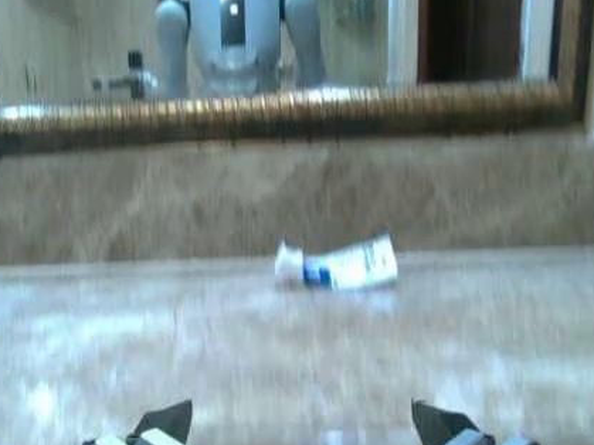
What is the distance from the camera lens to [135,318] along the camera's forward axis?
517mm

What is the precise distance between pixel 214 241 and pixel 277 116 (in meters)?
0.167

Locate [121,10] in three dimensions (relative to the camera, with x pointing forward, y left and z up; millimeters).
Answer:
(2747, 1044, 935)

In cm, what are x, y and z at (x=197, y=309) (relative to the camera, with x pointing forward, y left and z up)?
(53.9, 11.9, -7.8)

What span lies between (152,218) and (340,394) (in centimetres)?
37.8

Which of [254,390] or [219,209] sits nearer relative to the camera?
[254,390]

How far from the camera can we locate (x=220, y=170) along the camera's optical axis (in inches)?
26.20

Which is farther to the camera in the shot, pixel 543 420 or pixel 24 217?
pixel 24 217

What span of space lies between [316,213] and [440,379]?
35.0 cm

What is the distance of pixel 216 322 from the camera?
518 millimetres

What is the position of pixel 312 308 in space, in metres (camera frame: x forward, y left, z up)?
(0.572, -0.018, -0.081)

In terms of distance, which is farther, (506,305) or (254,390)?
(506,305)

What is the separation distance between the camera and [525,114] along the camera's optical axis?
0.739m

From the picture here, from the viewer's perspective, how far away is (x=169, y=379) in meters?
0.418

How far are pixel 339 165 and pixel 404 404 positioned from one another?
39.8 centimetres

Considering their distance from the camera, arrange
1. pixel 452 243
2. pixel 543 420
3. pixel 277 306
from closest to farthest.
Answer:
pixel 543 420, pixel 277 306, pixel 452 243

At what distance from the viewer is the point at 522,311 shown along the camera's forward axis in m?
0.569

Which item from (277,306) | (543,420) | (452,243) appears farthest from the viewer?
(452,243)

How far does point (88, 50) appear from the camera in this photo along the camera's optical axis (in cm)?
275.9

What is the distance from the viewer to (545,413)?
39.9cm

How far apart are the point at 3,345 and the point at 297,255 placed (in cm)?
36.5

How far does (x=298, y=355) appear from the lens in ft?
1.565

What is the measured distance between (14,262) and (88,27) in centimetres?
240.4
